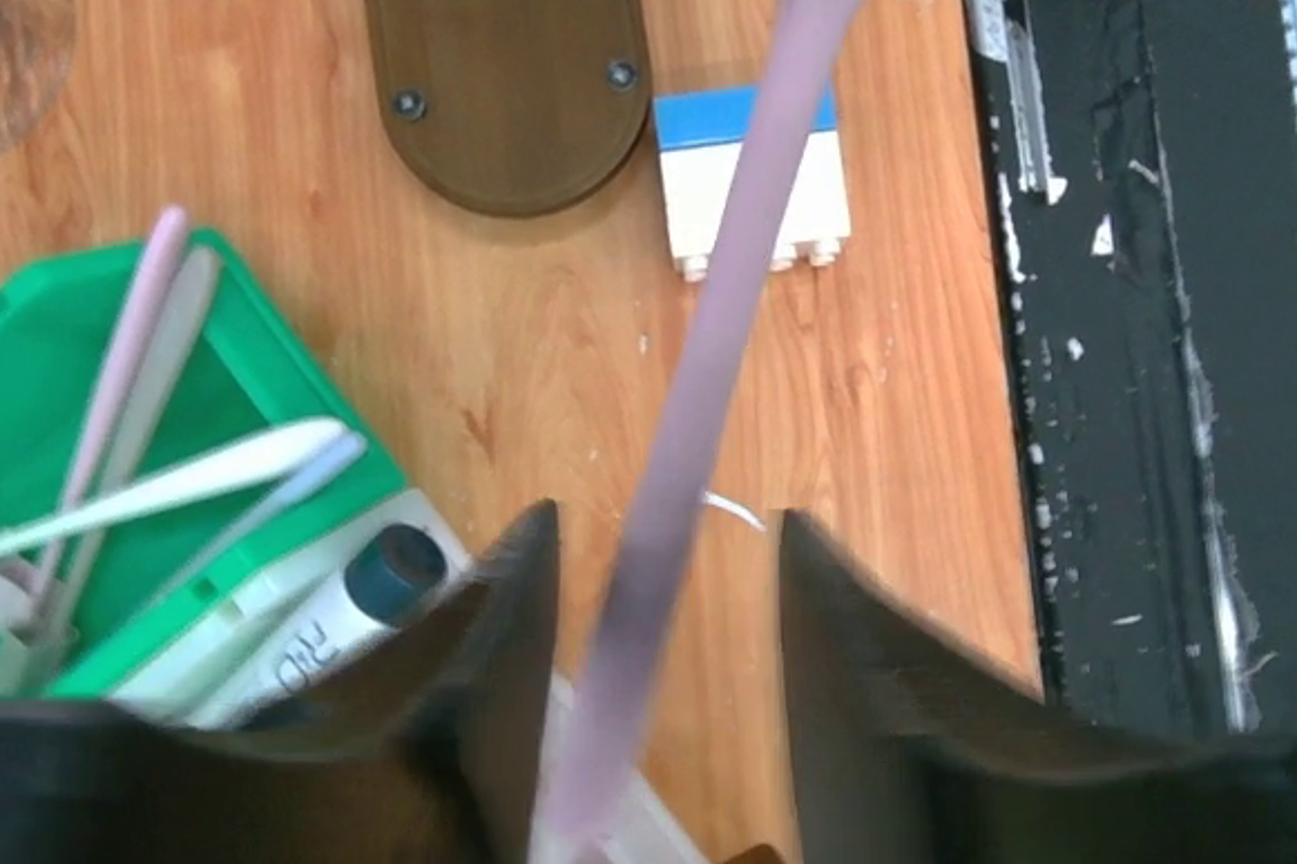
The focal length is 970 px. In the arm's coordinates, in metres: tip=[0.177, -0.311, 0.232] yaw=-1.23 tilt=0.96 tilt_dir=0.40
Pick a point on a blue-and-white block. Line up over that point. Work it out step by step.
Blue-and-white block: pixel (697, 117)
Where the gripper would land: (668, 523)
Offset right in the picture ≈ -0.005 m (measured in the arm's xy plane; from this camera angle, the point appears right of the landing spot)
Offset up in the picture ≈ 0.135 m
Picture right, in the arm's axes = (cos(yaw), sin(yaw)) = (cos(-1.23), sin(-1.23)) = (0.334, -0.942)
Picture up, in the arm's axes = (-sin(yaw), cos(yaw)) = (0.942, 0.334)
Move = offset right × picture right + offset up × picture up = -0.005 × (0.334, -0.942) + 0.135 × (0.942, 0.334) = (0.126, 0.050) m
New position = tip + move = (0.177, -0.311) + (0.126, 0.050) = (0.303, -0.261) m
Length of the move = √(0.126² + 0.050²) = 0.136 m
Already lined up (within 0.02 m)? 0.136 ≥ 0.02, so no
